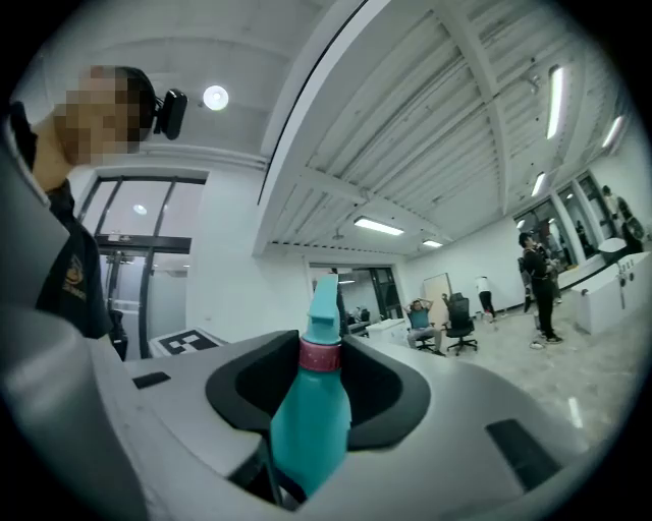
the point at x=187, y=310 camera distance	1.9 m
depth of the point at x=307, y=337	0.1 m
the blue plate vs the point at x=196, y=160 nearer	no blue plate in view
